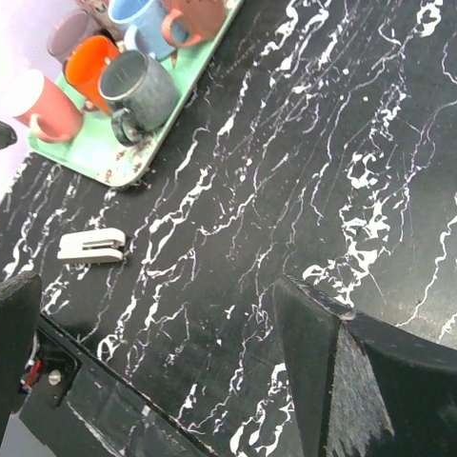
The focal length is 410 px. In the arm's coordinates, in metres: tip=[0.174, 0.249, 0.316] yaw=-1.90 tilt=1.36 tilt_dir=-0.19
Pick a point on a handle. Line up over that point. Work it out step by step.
Handle: at (121, 116)
Going straight down, the gripper lands at: (336, 369)
Error right in the image ≈ -0.198 m
Error up in the image ≈ 0.320 m
Image right, in the arm's axes = (cos(yaw), sin(yaw)) = (cos(-1.90), sin(-1.90)) = (-0.323, -0.946)
Image up, in the arm's axes = (-sin(yaw), cos(yaw)) = (0.946, -0.323)
Move = error right · image right + error up · image up = -0.198 · (-0.323, -0.946) + 0.320 · (0.946, -0.323) = (0.367, 0.084) m
Target = tip + move = (0.174, 0.249) + (0.367, 0.084) = (0.541, 0.333) m
Length of the move = √(0.367² + 0.084²) = 0.376 m
Already lined up (within 0.02 m)? 0.376 ≥ 0.02, so no
